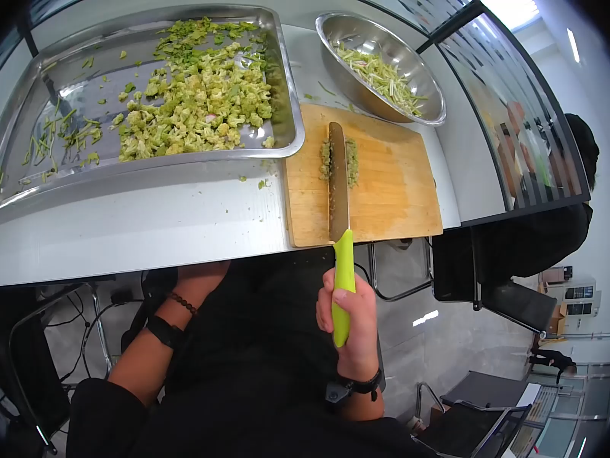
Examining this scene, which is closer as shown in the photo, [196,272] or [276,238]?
[276,238]

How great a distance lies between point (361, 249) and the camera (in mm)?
1225

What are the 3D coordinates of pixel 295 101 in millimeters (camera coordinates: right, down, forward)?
(-12, -176, 290)

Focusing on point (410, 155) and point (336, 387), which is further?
point (410, 155)

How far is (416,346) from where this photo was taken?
1303 mm

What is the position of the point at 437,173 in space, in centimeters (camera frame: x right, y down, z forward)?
(33.5, -14.4, 51.3)

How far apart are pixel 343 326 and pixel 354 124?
30.9 cm

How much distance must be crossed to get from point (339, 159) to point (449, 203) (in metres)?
0.372

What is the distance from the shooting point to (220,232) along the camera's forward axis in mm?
271

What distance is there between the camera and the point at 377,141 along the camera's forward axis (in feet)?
1.222

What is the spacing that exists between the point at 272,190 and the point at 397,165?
0.228 metres

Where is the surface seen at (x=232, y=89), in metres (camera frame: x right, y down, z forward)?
(-0.102, -0.201, 0.282)

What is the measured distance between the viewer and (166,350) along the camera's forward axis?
0.273 m

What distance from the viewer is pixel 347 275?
0.255m

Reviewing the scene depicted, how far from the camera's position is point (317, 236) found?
11.84 inches

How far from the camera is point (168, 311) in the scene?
1.015ft

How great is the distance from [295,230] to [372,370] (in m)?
0.211

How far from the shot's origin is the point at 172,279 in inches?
14.45

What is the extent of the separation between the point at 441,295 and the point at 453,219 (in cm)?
55.1

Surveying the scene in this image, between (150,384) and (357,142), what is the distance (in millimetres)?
524
